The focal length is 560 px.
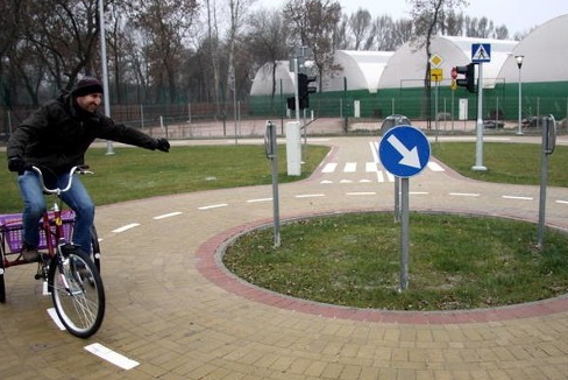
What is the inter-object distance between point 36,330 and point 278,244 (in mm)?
3386

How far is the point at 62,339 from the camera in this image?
15.5 ft

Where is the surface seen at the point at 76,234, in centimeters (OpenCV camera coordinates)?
(-197, 43, 536)

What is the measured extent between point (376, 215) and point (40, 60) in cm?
4316

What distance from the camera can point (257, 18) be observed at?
67.8 m

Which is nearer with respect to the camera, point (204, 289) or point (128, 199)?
point (204, 289)

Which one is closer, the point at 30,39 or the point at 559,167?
the point at 559,167

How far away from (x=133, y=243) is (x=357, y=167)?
10.0 metres

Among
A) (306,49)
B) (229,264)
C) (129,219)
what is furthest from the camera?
(306,49)

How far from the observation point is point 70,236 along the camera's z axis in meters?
5.52

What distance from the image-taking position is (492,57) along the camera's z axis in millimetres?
50633

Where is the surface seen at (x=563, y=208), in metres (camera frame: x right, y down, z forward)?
(5.01, 0.32, 9.84)

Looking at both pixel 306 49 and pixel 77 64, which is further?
pixel 77 64

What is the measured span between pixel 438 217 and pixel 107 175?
36.4 ft

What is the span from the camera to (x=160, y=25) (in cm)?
5396

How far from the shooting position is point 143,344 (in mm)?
4542

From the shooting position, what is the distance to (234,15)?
51288mm

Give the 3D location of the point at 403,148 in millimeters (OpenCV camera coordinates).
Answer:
(1218, -422, 5660)

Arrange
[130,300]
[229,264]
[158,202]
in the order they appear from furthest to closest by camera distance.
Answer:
[158,202] → [229,264] → [130,300]

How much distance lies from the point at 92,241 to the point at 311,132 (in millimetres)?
31737

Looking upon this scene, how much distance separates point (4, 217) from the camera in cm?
580

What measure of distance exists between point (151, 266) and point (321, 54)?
5069 centimetres

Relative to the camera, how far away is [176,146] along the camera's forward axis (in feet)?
98.8
